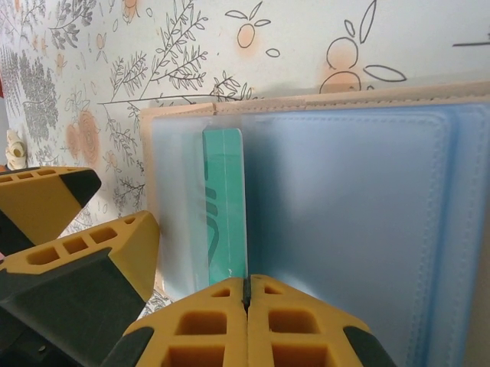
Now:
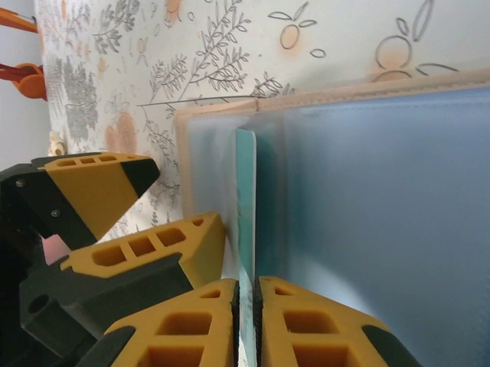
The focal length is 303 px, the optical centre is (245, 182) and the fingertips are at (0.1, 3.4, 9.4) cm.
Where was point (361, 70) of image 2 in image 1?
[313, 70]
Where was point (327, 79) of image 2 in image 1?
[281, 79]
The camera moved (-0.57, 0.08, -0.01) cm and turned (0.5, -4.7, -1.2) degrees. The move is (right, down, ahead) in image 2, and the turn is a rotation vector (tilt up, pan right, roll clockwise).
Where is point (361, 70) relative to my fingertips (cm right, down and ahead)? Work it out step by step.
Same point in image 1: (313, 70)
Lens distortion: small
Without the rotation = (313, 70) rotated by (-0.5, 4.7, 1.2) degrees = (342, 72)
Disparity in x = 342 - 361 = -19 px
Pixels from centre = 342 - 245 = 97 px
Depth = (focal length * move right - pixels from centre * move ahead) / disparity = (303 * (-0.57) - 97 * (-0.01)) / (-19) = (-172.71 - (-0.97)) / (-19) = -171.74 / (-19) = 9.0 cm
Right of the camera = (x - centre x) * depth / focal length = (361 - 245) * 9.0 / 303 = 3.4 cm
Down from the camera = (y - centre y) * depth / focal length = (70 - 182) * 9.0 / 303 = -3.3 cm
From the fingertips = (right, down, depth) - fingertips = (3.4, -3.3, 9.0) - (0.1, 3.4, 9.4) = (3.3, -6.7, -0.4) cm
If I closed now, would that point be between the fingertips? no
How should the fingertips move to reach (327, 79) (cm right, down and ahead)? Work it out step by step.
Same point in image 1: (281, 79)
Lens distortion: small
Without the rotation = (281, 79) rotated by (-0.5, 4.7, 1.2) degrees = (309, 82)
Disparity in x = 309 - 327 = -18 px
Pixels from centre = 309 - 245 = 64 px
Depth = (focal length * move right - pixels from centre * move ahead) / disparity = (303 * (-0.57) - 64 * (-0.01)) / (-18) = (-172.71 - (-0.64)) / (-18) = -172.07 / (-18) = 9.6 cm
Right of the camera = (x - centre x) * depth / focal length = (327 - 245) * 9.6 / 303 = 2.6 cm
Down from the camera = (y - centre y) * depth / focal length = (79 - 182) * 9.6 / 303 = -3.3 cm
From the fingertips = (right, down, depth) - fingertips = (2.6, -3.3, 9.6) - (0.1, 3.4, 9.4) = (2.5, -6.7, 0.2) cm
If I closed now, would that point be between the fingertips? no
